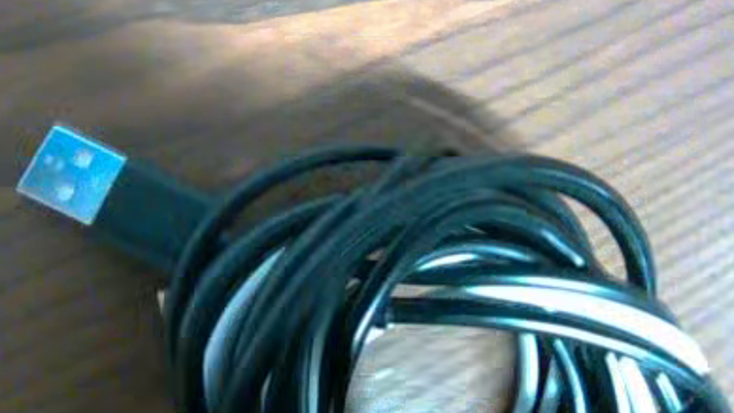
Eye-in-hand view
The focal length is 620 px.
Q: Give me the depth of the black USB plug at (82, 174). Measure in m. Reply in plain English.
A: Around 0.092m.
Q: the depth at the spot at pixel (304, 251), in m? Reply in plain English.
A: 0.084m, roughly.
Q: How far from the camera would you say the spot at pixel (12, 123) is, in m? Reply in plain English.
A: Estimated at 0.090m.
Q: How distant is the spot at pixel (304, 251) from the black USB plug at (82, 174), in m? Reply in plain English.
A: About 0.039m apart.
